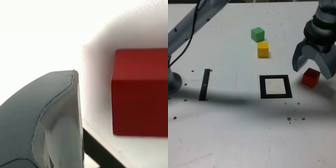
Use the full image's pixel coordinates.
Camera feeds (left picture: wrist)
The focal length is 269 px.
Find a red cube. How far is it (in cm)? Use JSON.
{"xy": [150, 91], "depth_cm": 14.2}
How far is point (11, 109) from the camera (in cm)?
9.4
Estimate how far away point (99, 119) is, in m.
0.208
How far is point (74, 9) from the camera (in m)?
0.165
